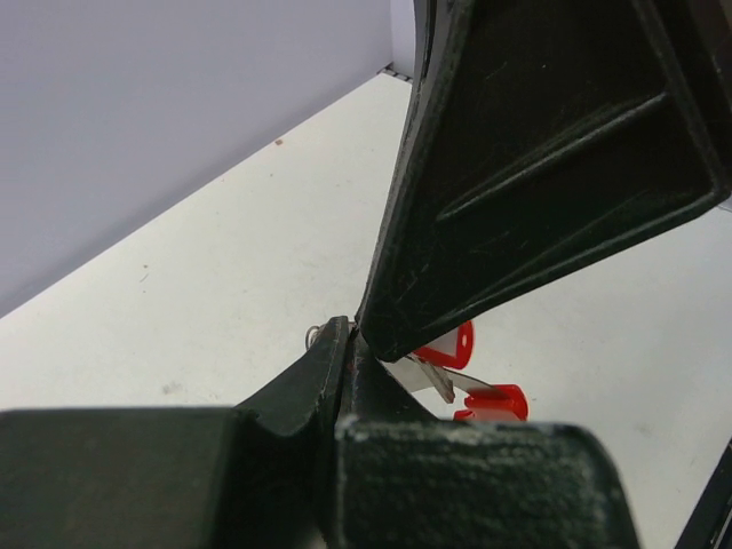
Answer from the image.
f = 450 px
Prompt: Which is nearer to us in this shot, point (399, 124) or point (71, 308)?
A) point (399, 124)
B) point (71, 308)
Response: B)

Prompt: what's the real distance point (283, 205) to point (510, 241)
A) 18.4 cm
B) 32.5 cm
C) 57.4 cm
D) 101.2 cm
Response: C)

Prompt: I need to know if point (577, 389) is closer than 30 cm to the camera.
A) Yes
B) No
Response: B)

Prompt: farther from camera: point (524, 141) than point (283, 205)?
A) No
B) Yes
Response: A)

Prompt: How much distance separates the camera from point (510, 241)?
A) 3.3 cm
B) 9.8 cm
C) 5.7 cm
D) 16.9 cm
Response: B)

